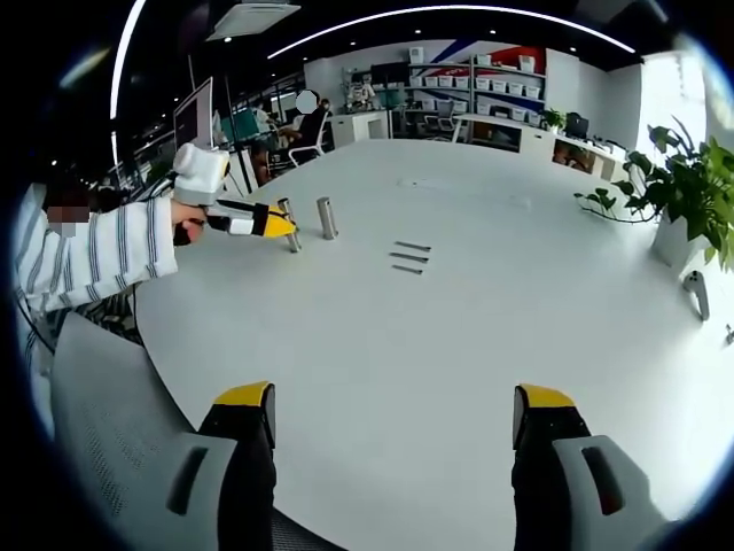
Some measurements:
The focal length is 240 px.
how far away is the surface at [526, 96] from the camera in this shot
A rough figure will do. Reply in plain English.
It's 300cm away.
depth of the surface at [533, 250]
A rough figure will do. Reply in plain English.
The camera is 31cm from the surface at [533, 250].
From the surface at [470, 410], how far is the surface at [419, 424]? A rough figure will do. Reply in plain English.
Roughly 4cm.
